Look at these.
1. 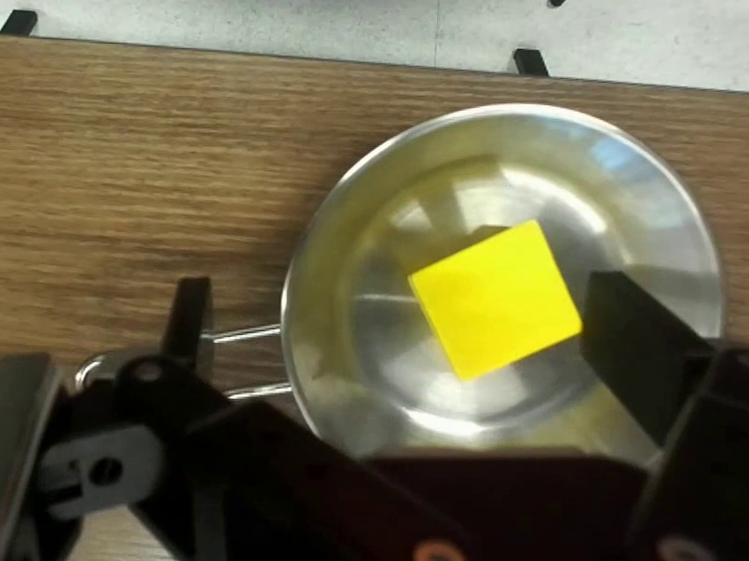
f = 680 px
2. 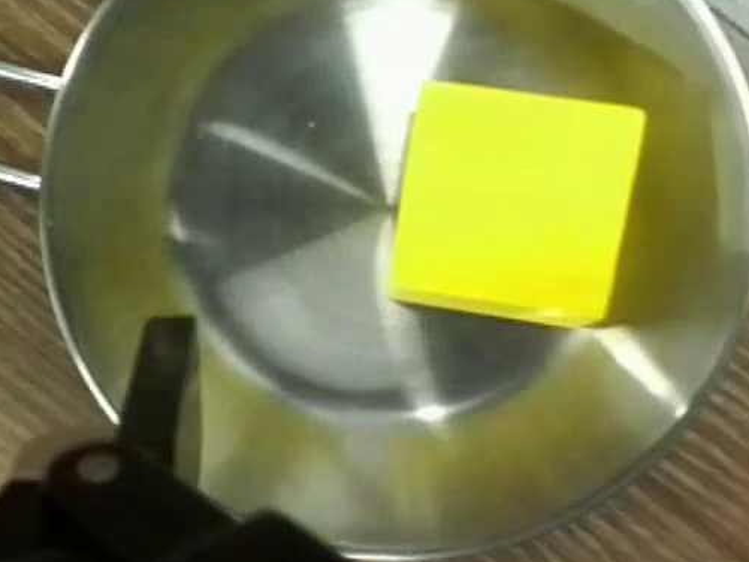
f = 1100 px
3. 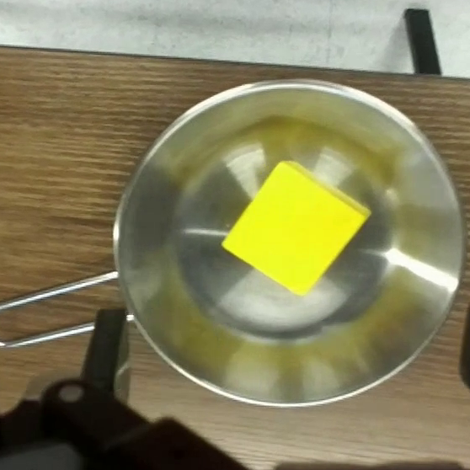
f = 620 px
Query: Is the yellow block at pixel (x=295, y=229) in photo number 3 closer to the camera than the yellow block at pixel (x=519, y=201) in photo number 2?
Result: no
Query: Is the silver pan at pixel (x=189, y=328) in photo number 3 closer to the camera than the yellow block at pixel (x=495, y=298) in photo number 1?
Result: no
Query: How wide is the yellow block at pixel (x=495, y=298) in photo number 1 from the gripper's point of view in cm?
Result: 4.2 cm
